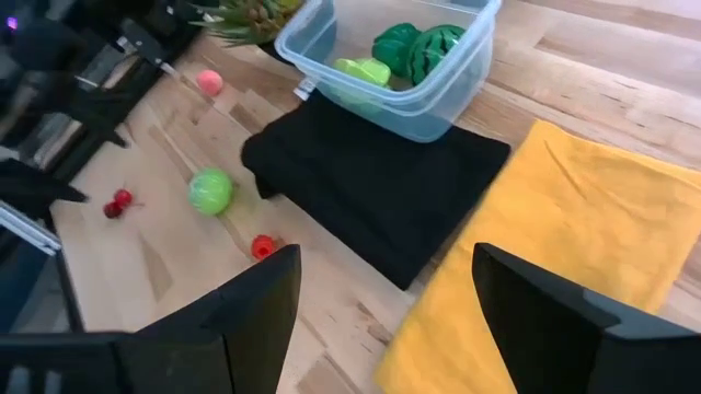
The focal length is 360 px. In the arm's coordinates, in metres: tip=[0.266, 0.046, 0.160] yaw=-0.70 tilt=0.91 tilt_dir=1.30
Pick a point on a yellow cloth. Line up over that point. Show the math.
Yellow cloth: at (589, 211)
Spot straight below the gripper: (488, 318)
Gap right in the image ≈ 0.076 m
Gap up in the image ≈ 0.064 m
Image right, in the arm's axes = (cos(yaw), sin(yaw)) = (cos(-0.70), sin(-0.70)) = (0.765, -0.644)
Image up, in the arm's axes = (-sin(yaw), cos(yaw)) = (0.644, 0.765)
Move = gap right * image right + gap up * image up = 0.076 * (0.765, -0.644) + 0.064 * (0.644, 0.765) = (0.099, 0.000) m
New position = tip + move = (0.266, 0.046) + (0.099, 0.000) = (0.365, 0.046) m
Length of the move = sqrt(0.099^2 + 0.000^2) = 0.099 m
Already lined up (within 0.02 m)? 0.099 >= 0.02, so no
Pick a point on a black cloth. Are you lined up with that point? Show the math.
Black cloth: at (388, 189)
Spot straight below the gripper: (488, 318)
Gap right in the image ≈ -0.065 m
Gap up in the image ≈ 0.108 m
Image right, in the arm's axes = (cos(yaw), sin(yaw)) = (cos(-0.70), sin(-0.70)) = (0.765, -0.644)
Image up, in the arm's axes = (-sin(yaw), cos(yaw)) = (0.644, 0.765)
Move = gap right * image right + gap up * image up = -0.065 * (0.765, -0.644) + 0.108 * (0.644, 0.765) = (0.020, 0.124) m
New position = tip + move = (0.266, 0.046) + (0.020, 0.124) = (0.286, 0.170) m
Length of the move = sqrt(0.020^2 + 0.124^2) = 0.126 m
Lined up (within 0.02 m)? 0.126 >= 0.02, so no
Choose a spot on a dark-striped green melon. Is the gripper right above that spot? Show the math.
Dark-striped green melon: at (434, 43)
Spot straight below the gripper: (488, 318)
Gap right in the image ≈ -0.001 m
Gap up in the image ≈ 0.203 m
Image right, in the arm's axes = (cos(yaw), sin(yaw)) = (cos(-0.70), sin(-0.70)) = (0.765, -0.644)
Image up, in the arm's axes = (-sin(yaw), cos(yaw)) = (0.644, 0.765)
Move = gap right * image right + gap up * image up = -0.001 * (0.765, -0.644) + 0.203 * (0.644, 0.765) = (0.130, 0.156) m
New position = tip + move = (0.266, 0.046) + (0.130, 0.156) = (0.396, 0.202) m
Length of the move = sqrt(0.130^2 + 0.156^2) = 0.203 m
Lined up (within 0.02 m)? 0.203 >= 0.02, so no
